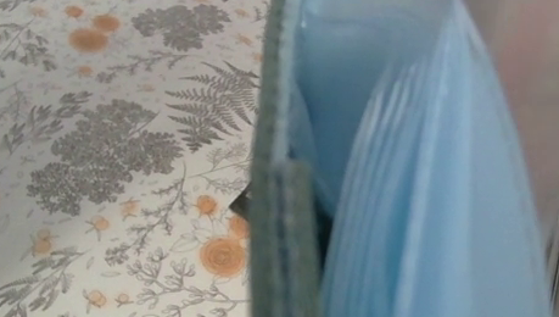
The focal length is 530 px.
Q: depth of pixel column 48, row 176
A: 46.7 centimetres
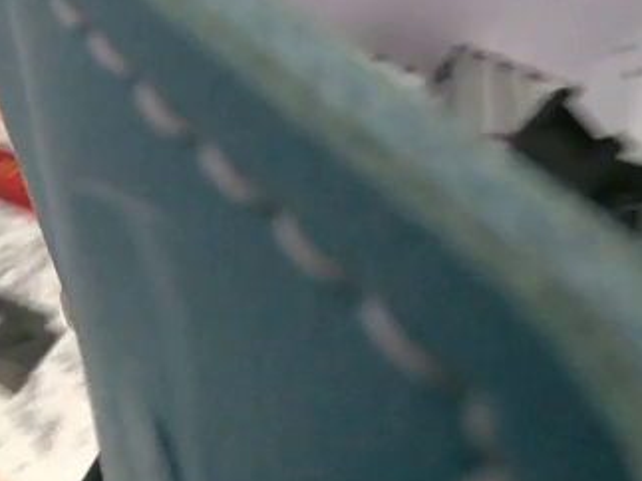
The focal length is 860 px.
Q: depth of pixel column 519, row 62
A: 88.8 centimetres
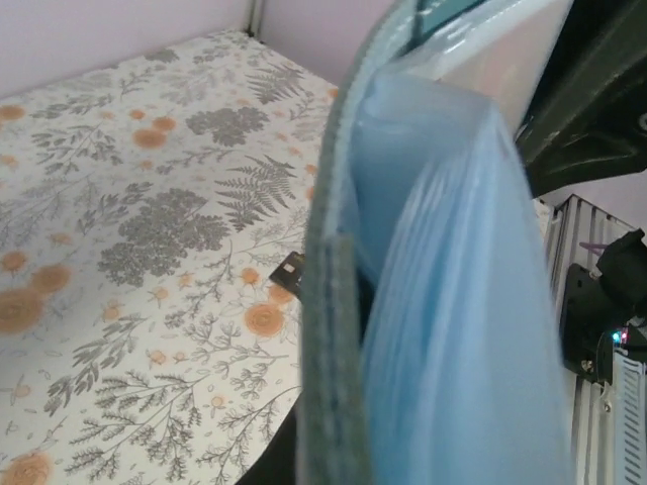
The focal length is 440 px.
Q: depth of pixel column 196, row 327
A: 42.9 centimetres
